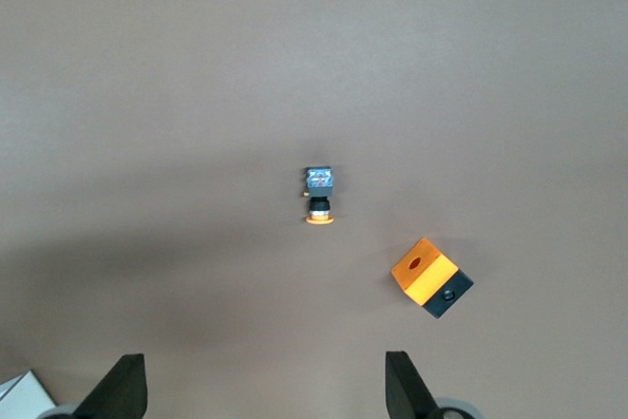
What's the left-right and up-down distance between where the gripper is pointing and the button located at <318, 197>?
Move 5.0 cm to the right and 3.1 cm up.
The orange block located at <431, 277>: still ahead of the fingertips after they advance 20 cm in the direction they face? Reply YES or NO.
YES.
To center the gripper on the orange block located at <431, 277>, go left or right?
Should be right.
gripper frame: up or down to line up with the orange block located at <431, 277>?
For pointing at the orange block located at <431, 277>, the required vertical shift in the end effector's frame is down.
